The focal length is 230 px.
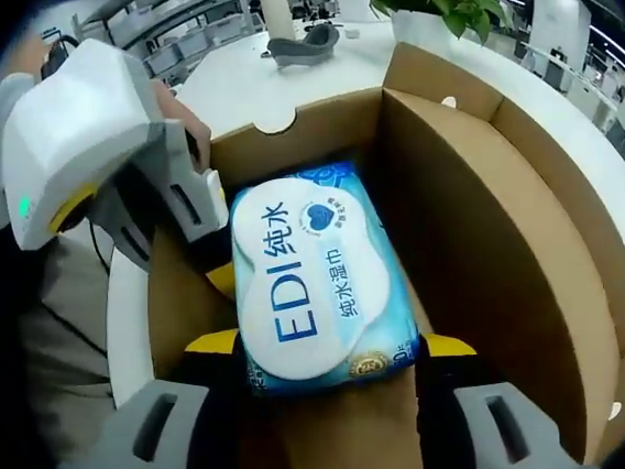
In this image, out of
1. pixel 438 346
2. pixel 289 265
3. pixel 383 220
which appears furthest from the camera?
pixel 383 220

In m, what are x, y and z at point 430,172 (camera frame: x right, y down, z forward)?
(0.064, -0.034, 0.112)

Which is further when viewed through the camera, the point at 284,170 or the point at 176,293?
the point at 284,170

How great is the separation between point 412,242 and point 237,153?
13.1 centimetres

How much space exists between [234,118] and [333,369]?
36.4 cm

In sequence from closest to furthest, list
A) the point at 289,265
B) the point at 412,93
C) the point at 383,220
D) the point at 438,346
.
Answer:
the point at 438,346, the point at 289,265, the point at 412,93, the point at 383,220

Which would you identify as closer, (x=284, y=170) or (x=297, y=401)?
(x=297, y=401)

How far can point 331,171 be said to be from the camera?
0.148m

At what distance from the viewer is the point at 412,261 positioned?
154mm

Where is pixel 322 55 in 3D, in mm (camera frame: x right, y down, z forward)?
(17, -377, 383)

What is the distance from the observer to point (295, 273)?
0.106 m

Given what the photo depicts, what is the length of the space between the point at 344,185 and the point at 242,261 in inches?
2.93

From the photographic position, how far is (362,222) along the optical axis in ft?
0.376

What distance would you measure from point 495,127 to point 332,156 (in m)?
0.183

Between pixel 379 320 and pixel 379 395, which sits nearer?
pixel 379 320

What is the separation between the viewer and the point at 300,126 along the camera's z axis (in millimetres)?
136

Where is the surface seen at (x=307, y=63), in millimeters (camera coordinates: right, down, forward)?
(-15, -353, 384)

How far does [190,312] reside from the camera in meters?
0.108

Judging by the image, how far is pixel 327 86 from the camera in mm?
328

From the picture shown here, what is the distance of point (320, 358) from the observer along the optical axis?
86 mm

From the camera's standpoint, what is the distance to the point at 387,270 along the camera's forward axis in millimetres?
103

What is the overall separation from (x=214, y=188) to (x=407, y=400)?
0.554ft
